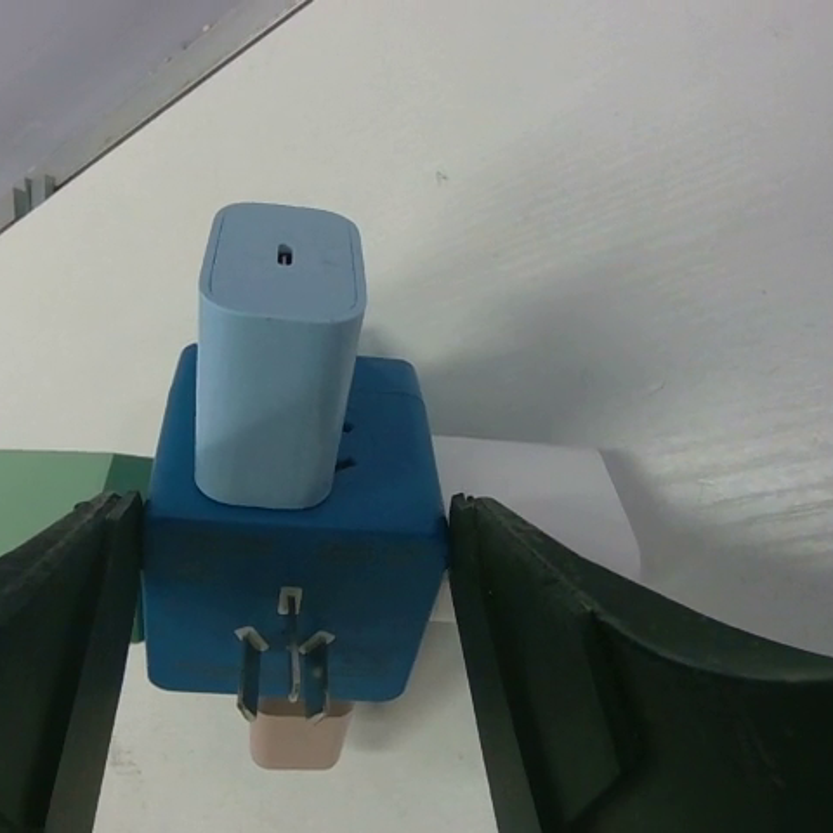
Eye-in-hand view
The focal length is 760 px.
What is the longest dimension of the light-blue plug seen at (278, 356)?
=> 5.2 cm.
The light-blue plug seen at (278, 356) width?
=> 2.5 cm.
Say the depth of the blue cube socket.
=> 13.1 cm.
Let me know the depth of the pink plug seen at (299, 743).
=> 18.6 cm.
Please tell me whether the green plug seen at (30, 512) or the light-blue plug seen at (278, 356) is farther from the camera.
=> The green plug.
